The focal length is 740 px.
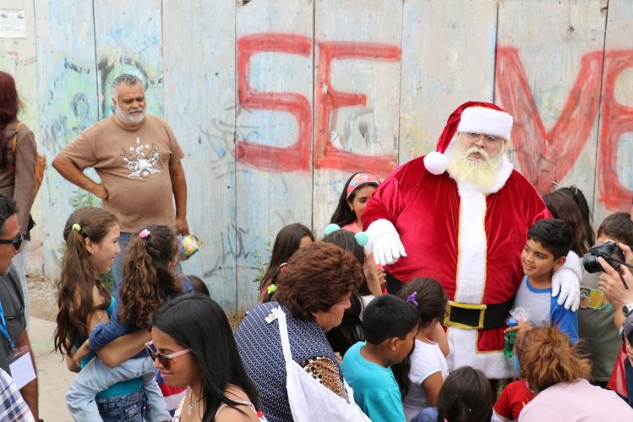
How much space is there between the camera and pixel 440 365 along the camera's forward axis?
3.47 meters

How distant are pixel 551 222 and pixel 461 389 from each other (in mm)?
1168

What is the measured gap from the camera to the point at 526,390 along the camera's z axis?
3.42 metres

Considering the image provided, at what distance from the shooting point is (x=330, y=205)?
5.69m

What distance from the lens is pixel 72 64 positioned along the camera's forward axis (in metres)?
6.71

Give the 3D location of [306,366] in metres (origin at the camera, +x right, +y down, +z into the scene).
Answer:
(-0.03, 0.53, 2.54)

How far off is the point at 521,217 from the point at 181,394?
2.15 metres

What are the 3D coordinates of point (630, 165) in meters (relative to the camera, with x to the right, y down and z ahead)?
(1.94, -0.28, 4.59)

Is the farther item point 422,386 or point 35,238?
point 35,238

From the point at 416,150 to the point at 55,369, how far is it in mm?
3096

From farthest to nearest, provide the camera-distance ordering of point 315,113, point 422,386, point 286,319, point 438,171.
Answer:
1. point 315,113
2. point 438,171
3. point 422,386
4. point 286,319

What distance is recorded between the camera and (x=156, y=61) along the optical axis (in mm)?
6172

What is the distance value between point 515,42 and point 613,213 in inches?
51.3

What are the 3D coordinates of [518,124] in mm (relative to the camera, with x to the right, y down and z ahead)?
(1331, -568, 4895)

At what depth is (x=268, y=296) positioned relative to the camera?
11.4 feet

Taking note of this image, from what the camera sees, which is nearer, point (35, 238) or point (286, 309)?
point (286, 309)

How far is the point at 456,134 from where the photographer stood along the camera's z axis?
438 centimetres

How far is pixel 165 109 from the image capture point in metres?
6.19

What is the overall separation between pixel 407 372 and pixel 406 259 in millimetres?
948

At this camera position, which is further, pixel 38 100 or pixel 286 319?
pixel 38 100

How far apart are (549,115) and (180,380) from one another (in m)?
3.35

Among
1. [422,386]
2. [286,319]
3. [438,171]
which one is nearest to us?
[286,319]

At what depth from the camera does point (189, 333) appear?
228 centimetres
